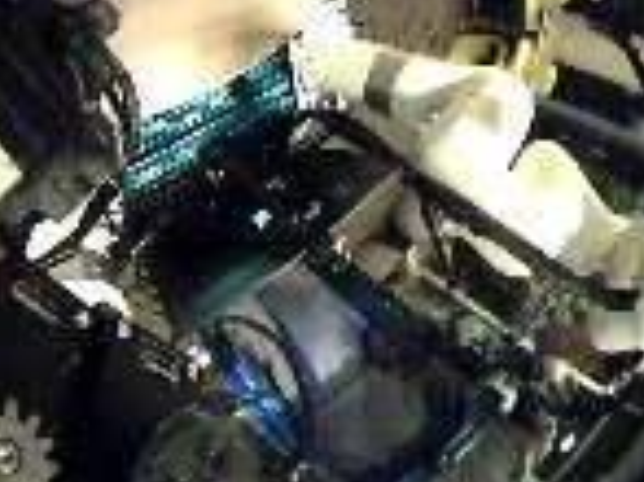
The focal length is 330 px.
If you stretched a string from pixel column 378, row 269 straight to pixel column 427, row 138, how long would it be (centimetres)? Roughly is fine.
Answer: 265 centimeters
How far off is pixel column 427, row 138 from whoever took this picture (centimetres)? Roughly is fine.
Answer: 36 centimeters
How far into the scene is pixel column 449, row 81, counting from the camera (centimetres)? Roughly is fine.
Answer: 37 centimeters
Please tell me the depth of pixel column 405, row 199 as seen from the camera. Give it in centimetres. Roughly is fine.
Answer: 314 centimeters
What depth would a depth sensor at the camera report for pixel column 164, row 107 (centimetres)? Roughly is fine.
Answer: 29 centimeters
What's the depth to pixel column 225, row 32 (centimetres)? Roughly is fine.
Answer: 29 centimeters
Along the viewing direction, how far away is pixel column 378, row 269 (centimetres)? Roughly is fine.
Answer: 296 centimeters
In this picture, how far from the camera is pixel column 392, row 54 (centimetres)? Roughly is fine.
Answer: 41 centimeters
